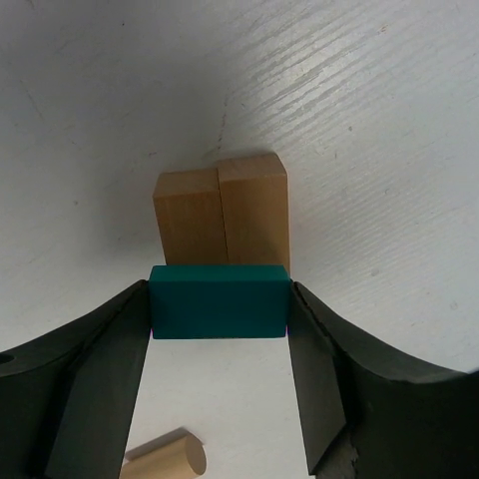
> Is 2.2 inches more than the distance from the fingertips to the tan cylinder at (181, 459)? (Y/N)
N
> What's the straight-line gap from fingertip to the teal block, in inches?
0.6 inches
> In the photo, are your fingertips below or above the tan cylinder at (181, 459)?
above
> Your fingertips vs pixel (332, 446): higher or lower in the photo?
higher
